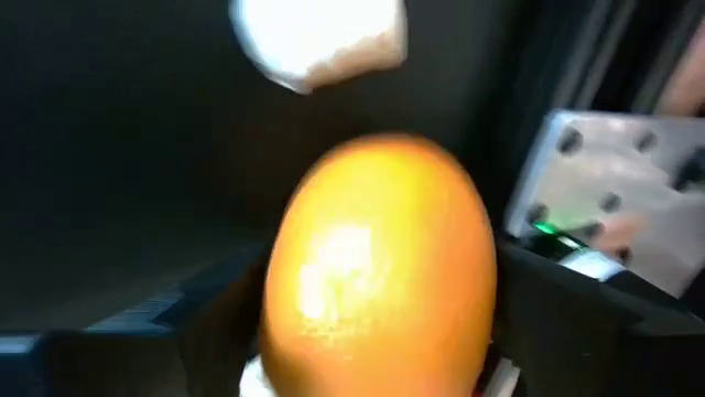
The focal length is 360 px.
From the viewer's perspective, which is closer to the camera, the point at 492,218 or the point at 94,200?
the point at 94,200

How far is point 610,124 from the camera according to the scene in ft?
0.44

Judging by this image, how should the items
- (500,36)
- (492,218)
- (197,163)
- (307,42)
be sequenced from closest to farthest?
(307,42)
(197,163)
(500,36)
(492,218)

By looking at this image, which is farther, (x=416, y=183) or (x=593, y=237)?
(x=593, y=237)

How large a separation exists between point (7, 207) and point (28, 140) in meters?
0.02

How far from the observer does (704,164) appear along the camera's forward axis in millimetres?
182

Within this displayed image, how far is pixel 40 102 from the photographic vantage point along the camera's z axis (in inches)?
2.90

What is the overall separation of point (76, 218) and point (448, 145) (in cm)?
11.6

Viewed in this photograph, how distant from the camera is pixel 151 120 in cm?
8.5

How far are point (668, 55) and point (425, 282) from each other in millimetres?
147

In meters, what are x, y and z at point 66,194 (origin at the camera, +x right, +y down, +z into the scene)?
(-0.068, -0.001, 0.084)

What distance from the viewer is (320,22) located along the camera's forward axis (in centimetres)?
7.1

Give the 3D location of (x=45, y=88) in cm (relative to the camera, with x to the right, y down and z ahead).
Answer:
(-6.4, -2.3, 7.3)

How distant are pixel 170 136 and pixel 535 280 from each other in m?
0.10

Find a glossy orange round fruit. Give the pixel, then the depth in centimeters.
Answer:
(378, 270), 6.9 centimeters

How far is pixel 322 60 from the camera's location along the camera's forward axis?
7.5 centimetres

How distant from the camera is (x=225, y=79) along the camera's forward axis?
88mm

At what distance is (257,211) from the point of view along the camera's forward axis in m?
0.11
